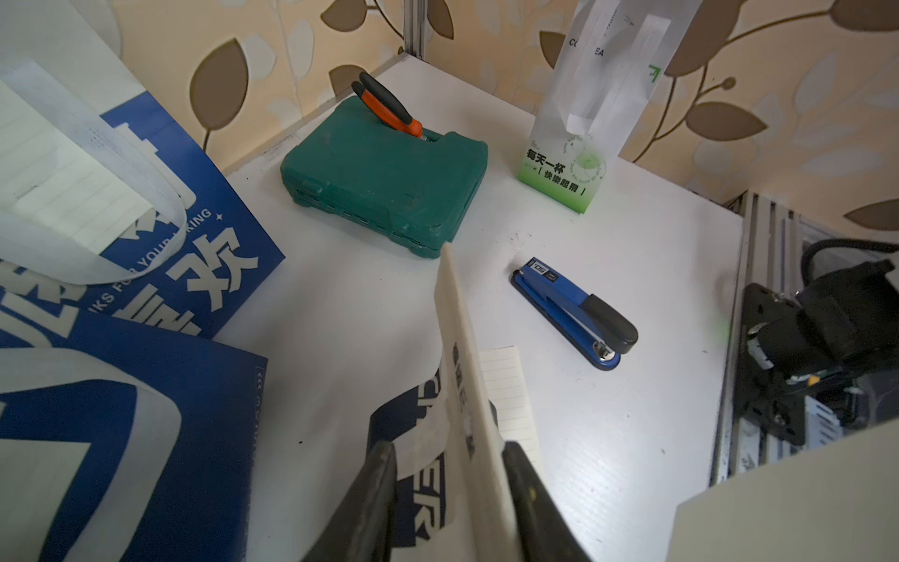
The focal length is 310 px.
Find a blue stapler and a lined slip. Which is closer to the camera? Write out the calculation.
Blue stapler: pixel (600, 332), depth ≈ 34.9 cm
Lined slip: pixel (79, 205), depth ≈ 22.4 cm
Depths: 22.4 < 34.9
Closer: lined slip
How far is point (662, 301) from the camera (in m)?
0.428
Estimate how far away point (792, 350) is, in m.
0.353
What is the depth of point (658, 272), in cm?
45.1
